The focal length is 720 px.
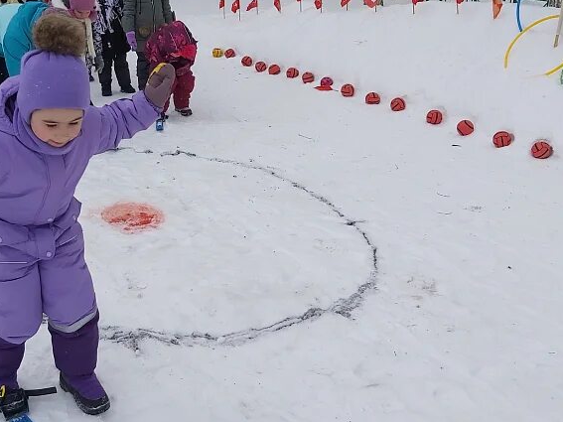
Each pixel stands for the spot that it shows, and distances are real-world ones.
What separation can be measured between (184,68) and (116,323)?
3664 millimetres

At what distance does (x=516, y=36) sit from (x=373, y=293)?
417 cm

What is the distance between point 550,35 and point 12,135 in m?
6.01

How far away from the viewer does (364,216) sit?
15.8ft

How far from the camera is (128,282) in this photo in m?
3.79

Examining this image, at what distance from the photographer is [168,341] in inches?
130

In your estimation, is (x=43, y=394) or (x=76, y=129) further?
(x=43, y=394)

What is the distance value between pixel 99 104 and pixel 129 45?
0.70 metres

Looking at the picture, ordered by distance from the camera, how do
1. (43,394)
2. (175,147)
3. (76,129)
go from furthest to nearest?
(175,147) > (43,394) > (76,129)

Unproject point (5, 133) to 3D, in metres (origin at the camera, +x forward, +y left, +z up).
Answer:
(2.26, 0.90, 0.25)

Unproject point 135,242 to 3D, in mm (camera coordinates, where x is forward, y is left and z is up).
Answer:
(4246, 874, -190)

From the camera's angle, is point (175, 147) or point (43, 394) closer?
point (43, 394)

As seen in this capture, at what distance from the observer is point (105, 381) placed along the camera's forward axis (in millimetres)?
2975

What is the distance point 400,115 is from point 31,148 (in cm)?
514

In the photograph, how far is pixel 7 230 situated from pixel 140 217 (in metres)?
2.21

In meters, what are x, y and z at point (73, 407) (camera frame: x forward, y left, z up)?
(2.79, 0.82, -0.77)

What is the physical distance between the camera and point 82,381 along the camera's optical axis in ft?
9.07

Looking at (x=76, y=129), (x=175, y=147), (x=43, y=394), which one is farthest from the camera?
(x=175, y=147)

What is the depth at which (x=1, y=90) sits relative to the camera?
2.32 metres

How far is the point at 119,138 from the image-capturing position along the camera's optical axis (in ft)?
8.46

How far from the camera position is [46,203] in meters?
2.40

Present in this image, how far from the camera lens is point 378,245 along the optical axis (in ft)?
14.5
